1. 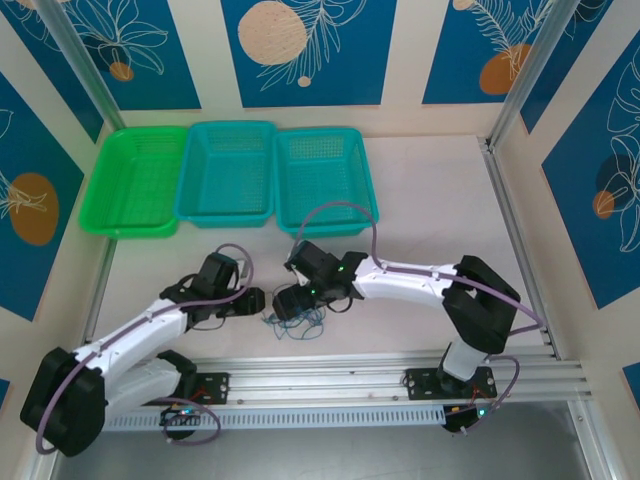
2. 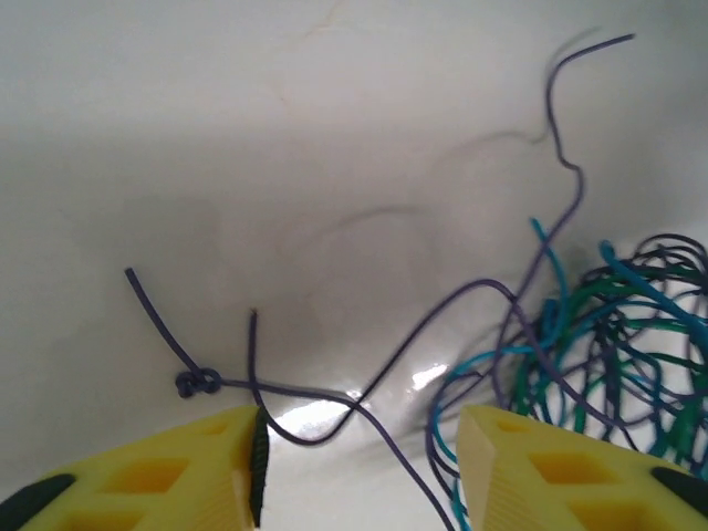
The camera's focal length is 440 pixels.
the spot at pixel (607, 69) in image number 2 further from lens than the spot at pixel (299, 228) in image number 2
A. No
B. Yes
B.
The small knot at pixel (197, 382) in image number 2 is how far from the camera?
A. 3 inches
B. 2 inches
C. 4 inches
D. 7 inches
C.
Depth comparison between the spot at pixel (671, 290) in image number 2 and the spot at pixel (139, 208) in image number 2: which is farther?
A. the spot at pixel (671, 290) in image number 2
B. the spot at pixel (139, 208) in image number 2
A.
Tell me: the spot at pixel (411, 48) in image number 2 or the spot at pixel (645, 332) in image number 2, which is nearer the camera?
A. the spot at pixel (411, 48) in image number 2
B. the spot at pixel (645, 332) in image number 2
A.
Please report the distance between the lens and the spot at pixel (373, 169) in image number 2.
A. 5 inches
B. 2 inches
A.
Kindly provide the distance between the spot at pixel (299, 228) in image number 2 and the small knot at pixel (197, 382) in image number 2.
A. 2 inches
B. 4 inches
A.
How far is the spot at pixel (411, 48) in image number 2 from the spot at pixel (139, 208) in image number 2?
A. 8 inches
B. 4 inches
B.
